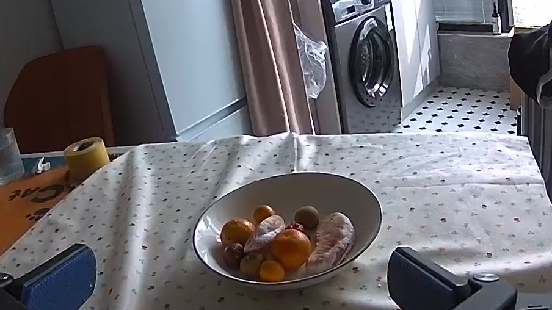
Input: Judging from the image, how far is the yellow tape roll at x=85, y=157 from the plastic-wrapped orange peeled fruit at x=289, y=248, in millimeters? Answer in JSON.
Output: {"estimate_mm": 494}
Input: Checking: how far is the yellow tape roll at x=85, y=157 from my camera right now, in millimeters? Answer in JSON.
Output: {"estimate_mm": 804}
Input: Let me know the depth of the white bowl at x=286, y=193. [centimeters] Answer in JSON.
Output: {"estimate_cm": 57}
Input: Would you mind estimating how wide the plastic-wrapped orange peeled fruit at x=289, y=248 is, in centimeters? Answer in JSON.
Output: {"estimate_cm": 4}
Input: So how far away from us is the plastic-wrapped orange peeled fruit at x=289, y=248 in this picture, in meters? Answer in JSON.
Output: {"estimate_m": 0.45}
